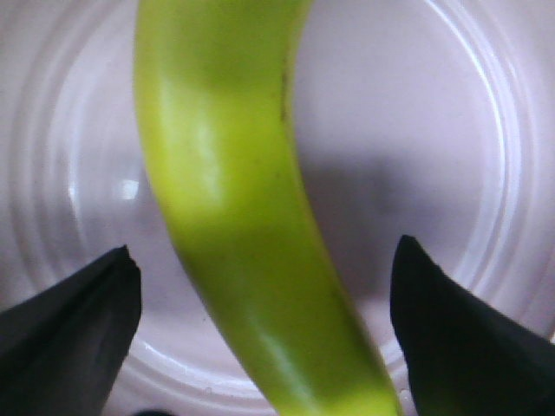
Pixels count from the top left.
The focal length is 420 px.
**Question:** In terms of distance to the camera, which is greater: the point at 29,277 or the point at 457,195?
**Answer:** The point at 457,195.

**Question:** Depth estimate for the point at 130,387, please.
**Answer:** 5.5 inches.

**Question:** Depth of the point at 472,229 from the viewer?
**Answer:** 5.9 inches.

